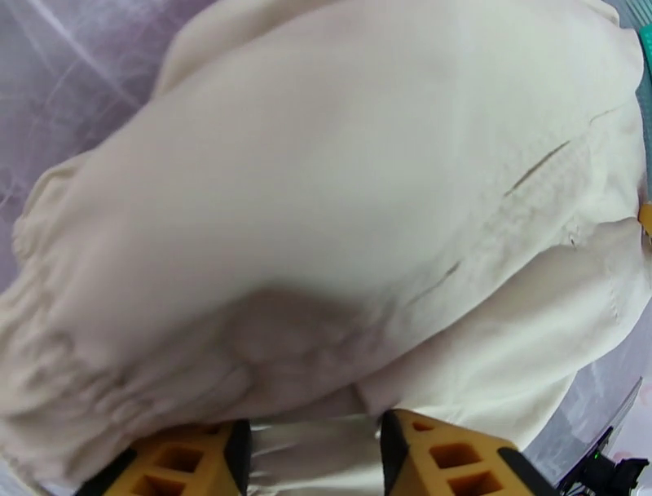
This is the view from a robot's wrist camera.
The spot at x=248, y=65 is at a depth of 0.074 metres.
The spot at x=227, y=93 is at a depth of 0.073 metres.
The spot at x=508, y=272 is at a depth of 0.116 metres.
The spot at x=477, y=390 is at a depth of 0.117 metres.
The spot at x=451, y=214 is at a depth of 0.102 metres.
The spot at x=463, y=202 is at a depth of 0.105 metres.
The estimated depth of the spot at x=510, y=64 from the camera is 0.102 metres.
